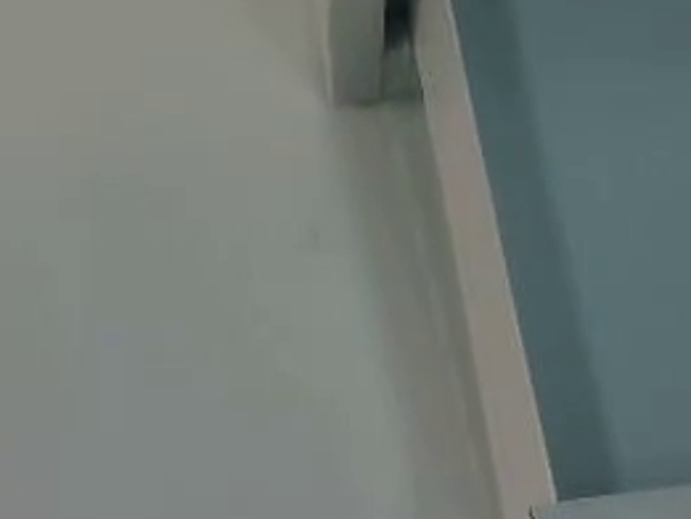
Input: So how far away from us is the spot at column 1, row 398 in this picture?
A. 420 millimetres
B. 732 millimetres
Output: A
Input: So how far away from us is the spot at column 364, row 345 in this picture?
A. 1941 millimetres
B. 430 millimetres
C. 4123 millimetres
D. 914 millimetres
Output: B
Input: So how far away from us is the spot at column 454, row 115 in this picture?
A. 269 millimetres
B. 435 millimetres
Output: B
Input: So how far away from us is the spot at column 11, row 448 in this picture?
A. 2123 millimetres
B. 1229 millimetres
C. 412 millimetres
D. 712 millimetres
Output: C
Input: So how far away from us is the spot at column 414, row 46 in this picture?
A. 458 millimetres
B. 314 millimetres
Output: A
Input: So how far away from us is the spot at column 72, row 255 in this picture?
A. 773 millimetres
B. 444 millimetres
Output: B
